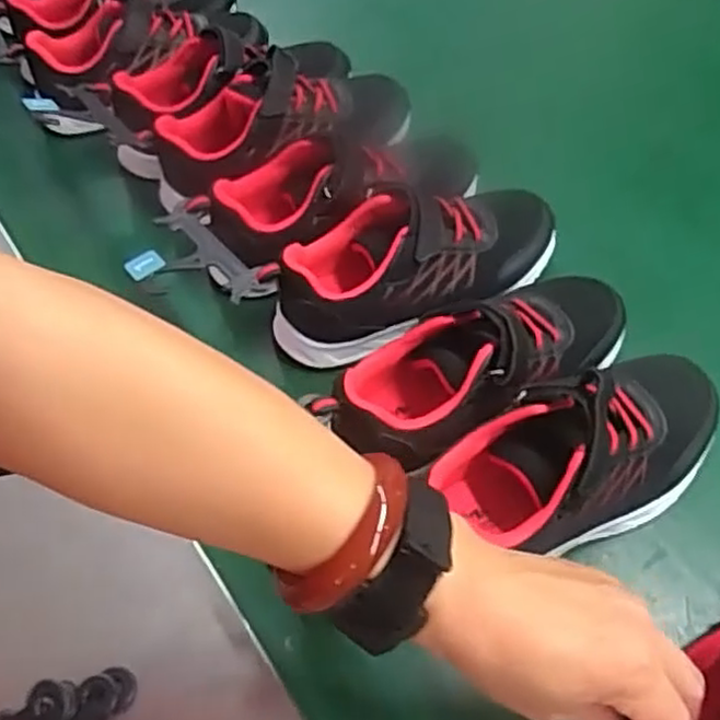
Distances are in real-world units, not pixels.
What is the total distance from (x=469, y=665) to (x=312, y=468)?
0.10 m

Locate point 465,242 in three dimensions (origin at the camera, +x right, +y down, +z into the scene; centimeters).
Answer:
(7.4, -8.2, 53.3)

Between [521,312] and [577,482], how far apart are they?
13.6 centimetres

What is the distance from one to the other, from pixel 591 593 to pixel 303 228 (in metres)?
0.34

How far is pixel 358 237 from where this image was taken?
54.5cm

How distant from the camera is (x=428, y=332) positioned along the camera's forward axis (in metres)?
0.47

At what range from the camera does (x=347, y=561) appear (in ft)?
0.94

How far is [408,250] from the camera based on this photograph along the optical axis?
1.654 ft

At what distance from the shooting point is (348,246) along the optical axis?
54.7 centimetres

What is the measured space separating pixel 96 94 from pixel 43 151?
137mm

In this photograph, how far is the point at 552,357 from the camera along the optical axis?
1.557ft

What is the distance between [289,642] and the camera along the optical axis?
416mm

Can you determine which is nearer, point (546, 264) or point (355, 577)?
point (355, 577)

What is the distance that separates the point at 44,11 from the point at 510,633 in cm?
73.6

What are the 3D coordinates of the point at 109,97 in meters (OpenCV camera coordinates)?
(-0.206, -0.216, 0.633)

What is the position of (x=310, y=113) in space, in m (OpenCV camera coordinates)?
(-0.041, -0.201, 0.626)

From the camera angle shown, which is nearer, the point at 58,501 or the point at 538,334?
the point at 58,501

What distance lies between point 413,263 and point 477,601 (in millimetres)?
268

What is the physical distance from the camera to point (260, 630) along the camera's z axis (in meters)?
0.41

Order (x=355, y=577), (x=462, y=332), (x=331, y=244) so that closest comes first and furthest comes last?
(x=355, y=577) → (x=462, y=332) → (x=331, y=244)

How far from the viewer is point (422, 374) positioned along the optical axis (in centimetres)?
50.2

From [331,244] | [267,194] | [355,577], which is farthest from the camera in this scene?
[267,194]
